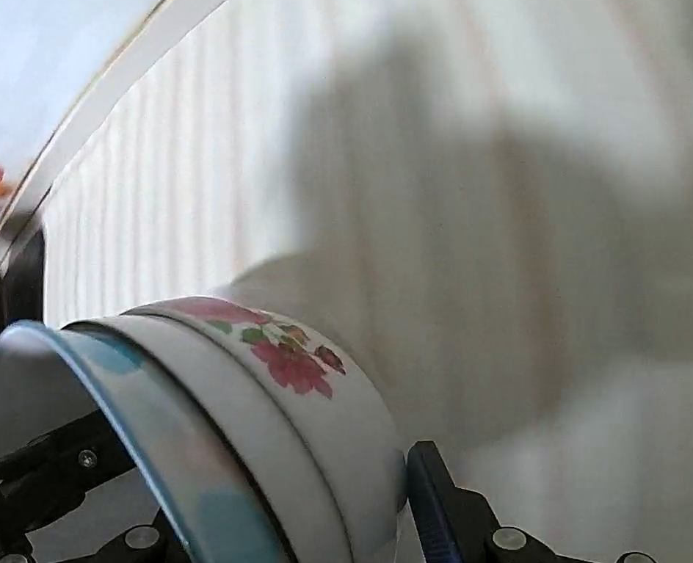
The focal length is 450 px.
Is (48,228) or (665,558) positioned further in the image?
(48,228)

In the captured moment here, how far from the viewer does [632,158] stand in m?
0.163

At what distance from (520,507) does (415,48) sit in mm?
243

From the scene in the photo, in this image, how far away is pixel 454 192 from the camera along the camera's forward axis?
214mm

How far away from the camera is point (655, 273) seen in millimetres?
156

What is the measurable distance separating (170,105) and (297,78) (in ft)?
0.525

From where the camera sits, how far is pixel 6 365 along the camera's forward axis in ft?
0.336

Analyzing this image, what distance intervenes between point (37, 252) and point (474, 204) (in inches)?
26.40

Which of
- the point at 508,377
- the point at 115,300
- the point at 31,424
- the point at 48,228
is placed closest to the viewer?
the point at 31,424

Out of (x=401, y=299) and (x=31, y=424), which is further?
(x=401, y=299)

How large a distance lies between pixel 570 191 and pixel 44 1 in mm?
433

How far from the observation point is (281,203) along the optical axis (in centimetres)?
27.9

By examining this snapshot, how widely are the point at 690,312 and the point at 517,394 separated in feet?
0.285

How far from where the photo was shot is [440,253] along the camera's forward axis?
8.48 inches

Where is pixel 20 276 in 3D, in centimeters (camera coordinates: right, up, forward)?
(-57.3, 2.5, 64.8)

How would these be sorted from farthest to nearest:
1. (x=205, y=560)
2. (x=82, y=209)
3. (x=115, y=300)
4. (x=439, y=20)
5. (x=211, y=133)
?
1. (x=82, y=209)
2. (x=115, y=300)
3. (x=211, y=133)
4. (x=439, y=20)
5. (x=205, y=560)

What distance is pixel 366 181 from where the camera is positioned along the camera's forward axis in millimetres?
243

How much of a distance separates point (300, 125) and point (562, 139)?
160 mm

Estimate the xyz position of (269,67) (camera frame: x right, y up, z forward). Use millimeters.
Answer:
(-53, 156, 299)

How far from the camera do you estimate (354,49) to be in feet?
0.838

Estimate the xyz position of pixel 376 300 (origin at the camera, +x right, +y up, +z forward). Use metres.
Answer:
(0.016, -0.010, 0.234)

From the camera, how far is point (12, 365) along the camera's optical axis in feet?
0.340

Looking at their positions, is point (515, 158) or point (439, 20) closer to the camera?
point (515, 158)
